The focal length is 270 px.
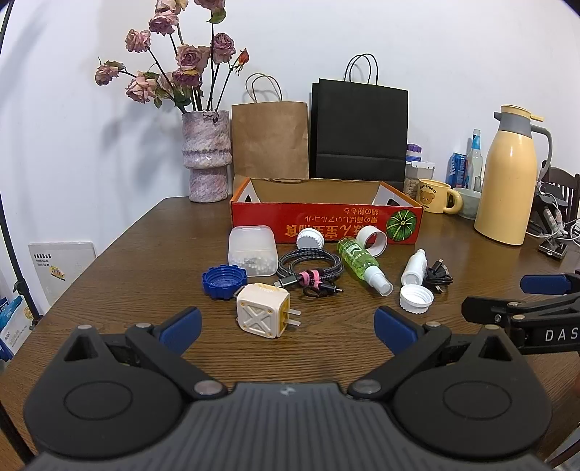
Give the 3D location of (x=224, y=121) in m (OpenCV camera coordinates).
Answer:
(-0.160, -0.304, 0.622)

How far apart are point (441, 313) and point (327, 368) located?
0.159 m

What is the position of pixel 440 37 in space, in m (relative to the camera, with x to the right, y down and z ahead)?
(0.519, -0.695, 0.611)

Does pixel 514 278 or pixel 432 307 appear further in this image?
pixel 514 278

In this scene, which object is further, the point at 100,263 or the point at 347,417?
the point at 100,263

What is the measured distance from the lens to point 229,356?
0.222 metres

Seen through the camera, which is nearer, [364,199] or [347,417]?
[347,417]

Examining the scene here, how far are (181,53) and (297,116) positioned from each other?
0.344 meters

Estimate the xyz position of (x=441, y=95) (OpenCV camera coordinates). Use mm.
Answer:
(511, -489, 703)

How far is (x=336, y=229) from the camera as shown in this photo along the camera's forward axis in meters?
0.437

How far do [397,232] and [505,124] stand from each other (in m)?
0.379

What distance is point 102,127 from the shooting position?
25.90 inches

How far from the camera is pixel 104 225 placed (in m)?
0.787

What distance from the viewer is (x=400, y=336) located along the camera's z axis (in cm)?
10.8

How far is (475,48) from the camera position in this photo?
61.6cm

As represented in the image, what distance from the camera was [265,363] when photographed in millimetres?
216

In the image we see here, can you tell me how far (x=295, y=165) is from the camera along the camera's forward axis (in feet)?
2.288

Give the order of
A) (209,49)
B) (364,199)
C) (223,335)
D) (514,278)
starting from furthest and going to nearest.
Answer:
(364,199), (209,49), (514,278), (223,335)

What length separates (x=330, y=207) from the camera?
0.420m

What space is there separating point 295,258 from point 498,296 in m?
0.310

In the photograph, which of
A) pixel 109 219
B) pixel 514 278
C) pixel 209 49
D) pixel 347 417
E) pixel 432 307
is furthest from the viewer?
pixel 109 219

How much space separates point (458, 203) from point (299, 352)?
0.607 metres

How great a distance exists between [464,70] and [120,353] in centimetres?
110.6
